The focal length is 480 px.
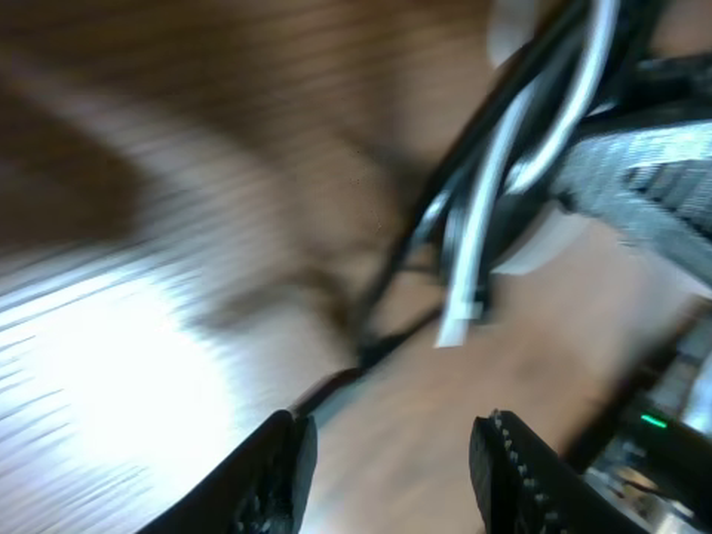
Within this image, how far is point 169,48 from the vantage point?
0.097 metres

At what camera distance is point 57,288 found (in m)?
0.103

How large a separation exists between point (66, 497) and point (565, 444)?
38.2 centimetres

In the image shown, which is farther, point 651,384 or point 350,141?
point 651,384

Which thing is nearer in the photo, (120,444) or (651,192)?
(651,192)

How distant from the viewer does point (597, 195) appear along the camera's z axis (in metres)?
0.111

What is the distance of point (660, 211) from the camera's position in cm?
10.8

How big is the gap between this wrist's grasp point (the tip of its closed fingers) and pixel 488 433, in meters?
0.020

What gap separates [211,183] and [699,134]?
106 mm

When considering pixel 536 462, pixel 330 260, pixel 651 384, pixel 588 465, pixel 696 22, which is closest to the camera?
pixel 536 462

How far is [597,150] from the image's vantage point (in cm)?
10.4

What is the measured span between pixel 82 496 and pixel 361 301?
0.092m

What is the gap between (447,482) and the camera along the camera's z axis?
268 mm

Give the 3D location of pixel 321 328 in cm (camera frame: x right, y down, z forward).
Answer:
(-1.1, 2.0, 15.6)

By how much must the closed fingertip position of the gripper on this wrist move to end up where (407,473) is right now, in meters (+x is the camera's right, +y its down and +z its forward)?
(0.018, 0.068, 0.139)

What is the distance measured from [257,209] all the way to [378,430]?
11.9 cm

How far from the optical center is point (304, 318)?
14.9 centimetres

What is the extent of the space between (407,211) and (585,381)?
10.93 inches

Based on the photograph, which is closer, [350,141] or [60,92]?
[60,92]

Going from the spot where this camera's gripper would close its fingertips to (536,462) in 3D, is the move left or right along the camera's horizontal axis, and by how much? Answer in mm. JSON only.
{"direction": "right", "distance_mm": 20}

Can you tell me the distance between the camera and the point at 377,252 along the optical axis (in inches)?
6.18

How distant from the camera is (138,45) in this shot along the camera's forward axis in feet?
0.308

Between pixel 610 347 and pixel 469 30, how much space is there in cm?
30.9

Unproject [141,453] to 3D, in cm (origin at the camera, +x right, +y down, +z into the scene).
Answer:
(-5.7, 5.0, 13.3)

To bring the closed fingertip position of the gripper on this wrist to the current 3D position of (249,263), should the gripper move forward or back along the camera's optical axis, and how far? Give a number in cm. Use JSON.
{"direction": "forward", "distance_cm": 3.4}

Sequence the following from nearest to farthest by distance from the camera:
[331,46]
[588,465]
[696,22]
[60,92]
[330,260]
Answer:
[60,92] < [331,46] < [330,260] < [696,22] < [588,465]

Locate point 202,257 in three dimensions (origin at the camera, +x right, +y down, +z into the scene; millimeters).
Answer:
(-37, -2, 120)
